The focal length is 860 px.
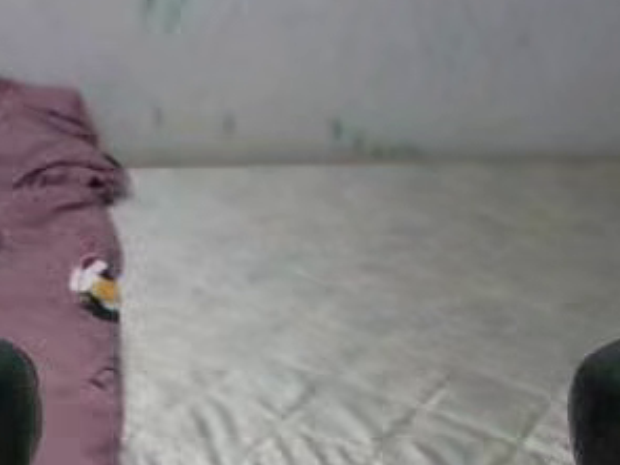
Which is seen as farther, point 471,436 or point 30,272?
point 30,272

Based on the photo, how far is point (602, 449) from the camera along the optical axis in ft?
0.320

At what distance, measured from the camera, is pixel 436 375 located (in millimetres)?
855

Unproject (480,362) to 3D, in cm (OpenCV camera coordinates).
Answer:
(17.5, 13.6, 88.3)

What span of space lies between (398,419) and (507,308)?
0.276 m

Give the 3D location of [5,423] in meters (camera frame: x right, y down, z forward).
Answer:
(-0.033, 0.020, 0.087)

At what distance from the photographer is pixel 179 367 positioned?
2.742 feet

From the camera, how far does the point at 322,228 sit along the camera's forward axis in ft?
3.873

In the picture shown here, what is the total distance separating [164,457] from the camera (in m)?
0.706

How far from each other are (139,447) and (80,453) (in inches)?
2.52

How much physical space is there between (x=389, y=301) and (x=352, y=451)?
290mm

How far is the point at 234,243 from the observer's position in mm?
1117

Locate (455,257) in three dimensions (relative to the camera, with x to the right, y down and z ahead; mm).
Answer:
(186, 35, 1120)

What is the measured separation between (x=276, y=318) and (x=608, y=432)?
2.783ft

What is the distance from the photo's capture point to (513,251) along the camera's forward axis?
115.6 centimetres

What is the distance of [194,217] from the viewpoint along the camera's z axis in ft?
3.904

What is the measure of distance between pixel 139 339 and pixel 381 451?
0.291m

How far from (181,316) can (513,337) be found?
36.3 cm

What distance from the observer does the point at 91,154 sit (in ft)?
3.925
